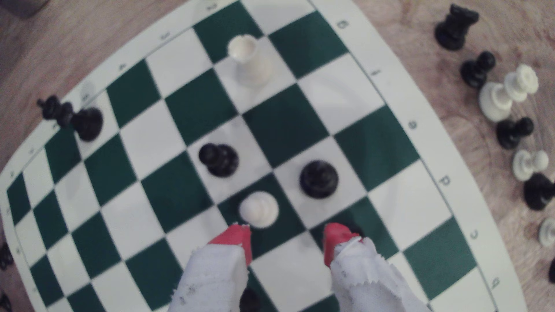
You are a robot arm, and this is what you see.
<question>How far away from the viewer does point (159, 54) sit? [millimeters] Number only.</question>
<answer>213</answer>
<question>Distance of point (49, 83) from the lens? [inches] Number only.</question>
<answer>8.8</answer>
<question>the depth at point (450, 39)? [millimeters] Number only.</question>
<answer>190</answer>
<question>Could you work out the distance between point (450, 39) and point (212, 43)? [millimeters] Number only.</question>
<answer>150</answer>
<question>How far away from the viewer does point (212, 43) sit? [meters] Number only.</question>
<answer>0.211</answer>
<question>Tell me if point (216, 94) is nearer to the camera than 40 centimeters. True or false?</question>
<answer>true</answer>
